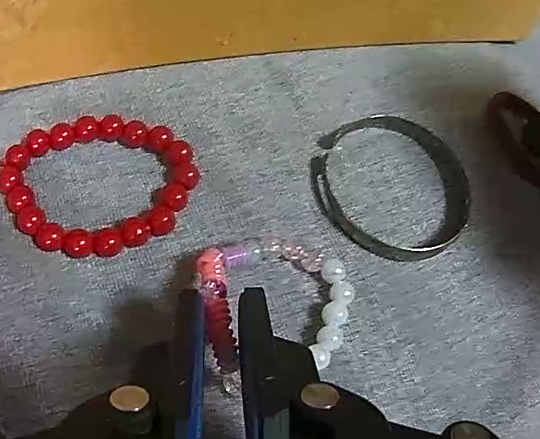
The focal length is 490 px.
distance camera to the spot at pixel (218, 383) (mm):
136
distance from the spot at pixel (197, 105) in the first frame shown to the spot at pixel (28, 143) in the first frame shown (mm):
67
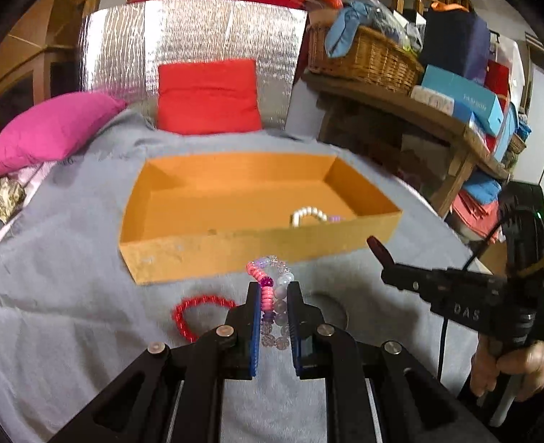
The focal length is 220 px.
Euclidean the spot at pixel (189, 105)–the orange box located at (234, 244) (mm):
701
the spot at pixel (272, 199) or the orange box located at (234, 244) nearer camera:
orange box located at (234, 244)
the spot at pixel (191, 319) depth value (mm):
191
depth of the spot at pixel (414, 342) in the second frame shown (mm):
188
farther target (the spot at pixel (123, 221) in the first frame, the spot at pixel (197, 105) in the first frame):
spot at pixel (197, 105) in the first frame
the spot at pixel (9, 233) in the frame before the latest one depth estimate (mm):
143
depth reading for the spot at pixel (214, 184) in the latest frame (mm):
380
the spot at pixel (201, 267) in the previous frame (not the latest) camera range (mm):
144
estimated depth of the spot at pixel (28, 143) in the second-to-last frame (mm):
155
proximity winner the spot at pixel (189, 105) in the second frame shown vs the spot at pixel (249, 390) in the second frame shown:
spot at pixel (249, 390) in the second frame shown
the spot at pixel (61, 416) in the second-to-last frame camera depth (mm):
120
